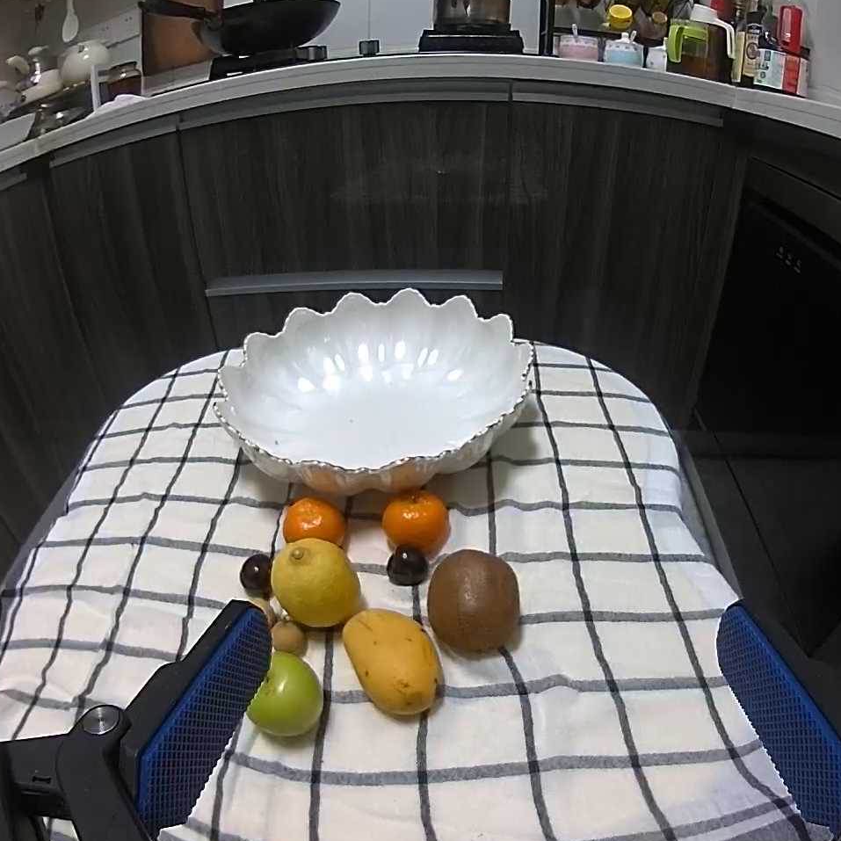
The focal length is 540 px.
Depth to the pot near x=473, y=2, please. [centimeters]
Maybe 80.4 cm.
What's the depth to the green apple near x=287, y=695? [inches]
Estimated at 9.9 in.
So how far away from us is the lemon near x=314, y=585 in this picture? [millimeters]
Close to 300 mm.
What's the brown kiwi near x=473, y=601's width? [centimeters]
Probably around 5.6 cm.
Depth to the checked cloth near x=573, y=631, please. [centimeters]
Depth: 33.9 cm.
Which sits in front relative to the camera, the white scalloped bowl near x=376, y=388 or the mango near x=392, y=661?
Should be the mango.
